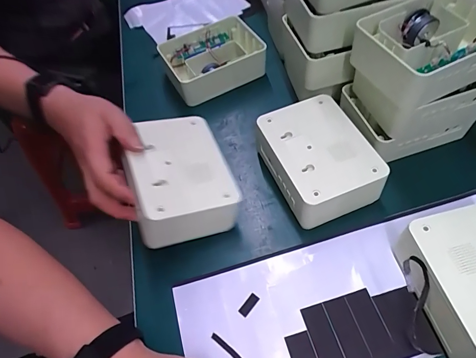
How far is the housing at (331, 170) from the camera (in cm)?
42.4
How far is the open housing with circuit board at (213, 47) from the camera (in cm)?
55.8
